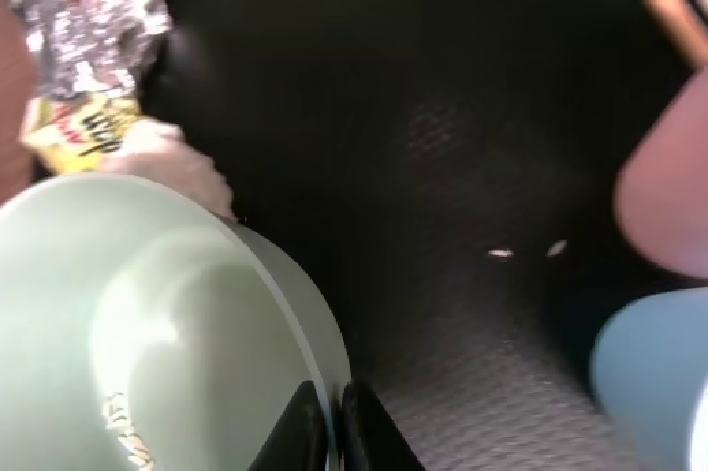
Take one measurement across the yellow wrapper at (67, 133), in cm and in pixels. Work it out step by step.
Real size ≈ 4.6 cm
Edges: (21, 137), (125, 129)
Apparent size = sqrt((125 - 21)^2 + (137 - 129)^2) = 104 px
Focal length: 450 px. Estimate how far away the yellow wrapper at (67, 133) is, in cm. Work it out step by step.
Distance = focal length * real size / apparent size = 450 * 4.6 / 104 = 19.9 cm
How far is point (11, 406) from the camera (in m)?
0.126
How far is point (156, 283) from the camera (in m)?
0.148
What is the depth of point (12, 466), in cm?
12.0
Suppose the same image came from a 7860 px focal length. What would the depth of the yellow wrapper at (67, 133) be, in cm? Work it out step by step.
Distance = focal length * real size / apparent size = 7860 * 4.6 / 104 = 347.7 cm
